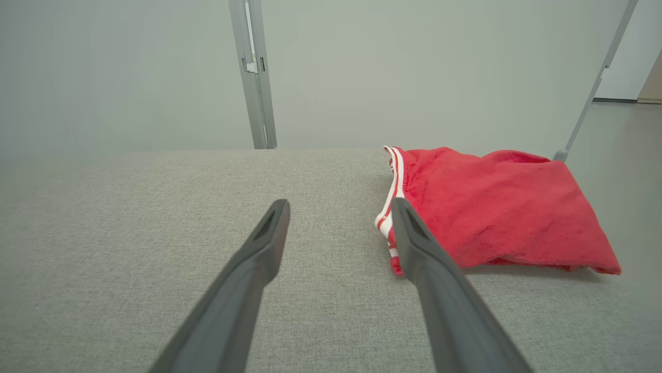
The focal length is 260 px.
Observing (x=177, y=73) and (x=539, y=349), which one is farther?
(x=177, y=73)

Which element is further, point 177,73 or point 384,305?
point 177,73

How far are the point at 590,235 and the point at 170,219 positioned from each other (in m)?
0.440

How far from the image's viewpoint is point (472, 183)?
26.1cm

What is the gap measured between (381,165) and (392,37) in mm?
410

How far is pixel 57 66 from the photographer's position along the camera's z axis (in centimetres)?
60.4

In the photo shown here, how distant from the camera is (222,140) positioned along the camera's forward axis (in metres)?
0.747

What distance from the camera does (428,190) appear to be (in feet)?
0.873

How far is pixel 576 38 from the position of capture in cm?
64.3

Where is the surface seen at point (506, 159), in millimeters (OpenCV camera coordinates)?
(212, -33, 300)

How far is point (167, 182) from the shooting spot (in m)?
0.363

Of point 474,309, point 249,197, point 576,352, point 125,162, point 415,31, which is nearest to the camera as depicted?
point 474,309

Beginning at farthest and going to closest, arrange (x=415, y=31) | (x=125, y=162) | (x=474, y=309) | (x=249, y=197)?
(x=415, y=31) → (x=125, y=162) → (x=249, y=197) → (x=474, y=309)

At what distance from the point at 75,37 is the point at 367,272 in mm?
854

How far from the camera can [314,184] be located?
13.75 inches

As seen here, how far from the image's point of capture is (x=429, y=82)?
27.15 inches

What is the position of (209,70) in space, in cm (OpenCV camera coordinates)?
(-30.7, -29.6, 63.9)

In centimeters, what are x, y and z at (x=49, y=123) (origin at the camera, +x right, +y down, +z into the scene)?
(-80.5, -18.4, 68.7)

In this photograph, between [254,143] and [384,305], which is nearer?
[384,305]

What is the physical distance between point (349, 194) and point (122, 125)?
2.434ft

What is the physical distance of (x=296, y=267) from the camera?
9.42 inches

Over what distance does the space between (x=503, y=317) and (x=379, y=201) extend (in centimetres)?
16.9

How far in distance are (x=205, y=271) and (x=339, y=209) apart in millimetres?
156
